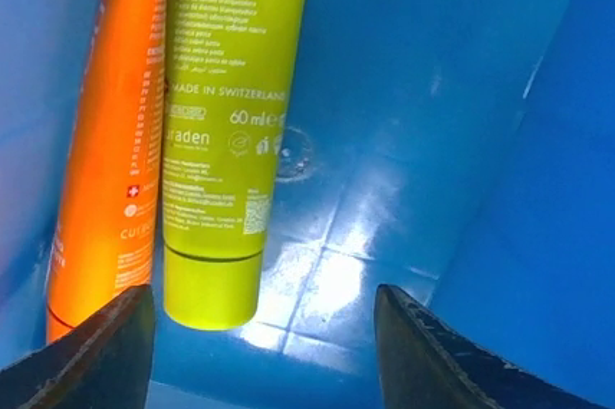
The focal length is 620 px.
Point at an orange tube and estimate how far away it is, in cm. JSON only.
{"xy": [111, 187], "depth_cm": 16.0}
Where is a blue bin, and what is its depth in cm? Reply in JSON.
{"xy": [598, 185], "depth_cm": 14.3}
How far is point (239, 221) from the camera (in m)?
0.169
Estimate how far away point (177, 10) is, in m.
0.157
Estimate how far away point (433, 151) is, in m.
0.191
